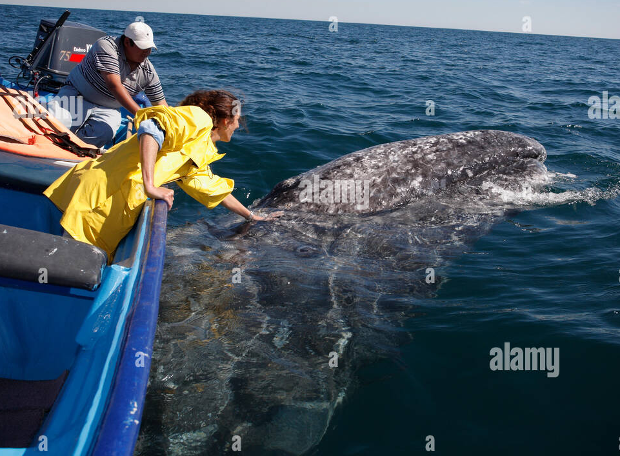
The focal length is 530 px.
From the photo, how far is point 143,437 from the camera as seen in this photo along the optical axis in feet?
9.99

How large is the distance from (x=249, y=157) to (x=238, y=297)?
5.00 metres

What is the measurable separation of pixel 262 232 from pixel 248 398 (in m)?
2.33

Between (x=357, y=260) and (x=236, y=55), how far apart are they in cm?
2203

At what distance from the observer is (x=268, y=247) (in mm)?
5242

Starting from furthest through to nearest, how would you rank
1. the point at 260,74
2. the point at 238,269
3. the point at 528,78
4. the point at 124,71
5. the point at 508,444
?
the point at 528,78 → the point at 260,74 → the point at 124,71 → the point at 238,269 → the point at 508,444

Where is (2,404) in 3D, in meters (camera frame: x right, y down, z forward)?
(-1.81, 1.04, 3.20)

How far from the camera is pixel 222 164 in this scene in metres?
8.75

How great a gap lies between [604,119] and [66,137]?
13676 millimetres

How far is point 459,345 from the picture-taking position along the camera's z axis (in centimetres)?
410

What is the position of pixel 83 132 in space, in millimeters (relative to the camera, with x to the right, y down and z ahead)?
(-2610, -1104, 6203)

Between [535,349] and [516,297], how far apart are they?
89cm

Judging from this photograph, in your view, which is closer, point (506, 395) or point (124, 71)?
point (506, 395)

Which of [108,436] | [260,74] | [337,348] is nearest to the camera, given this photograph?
[108,436]

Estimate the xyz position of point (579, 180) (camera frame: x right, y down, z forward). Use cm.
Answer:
(427, -76, 815)

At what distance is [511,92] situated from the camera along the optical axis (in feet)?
60.3

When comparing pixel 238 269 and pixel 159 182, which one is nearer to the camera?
pixel 159 182

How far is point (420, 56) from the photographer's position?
32.0 m

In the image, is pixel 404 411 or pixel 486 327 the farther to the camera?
pixel 486 327

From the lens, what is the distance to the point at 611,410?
336 cm

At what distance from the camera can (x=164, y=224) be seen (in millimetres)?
3725

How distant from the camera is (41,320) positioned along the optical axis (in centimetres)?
329

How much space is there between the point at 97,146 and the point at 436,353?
4513 mm
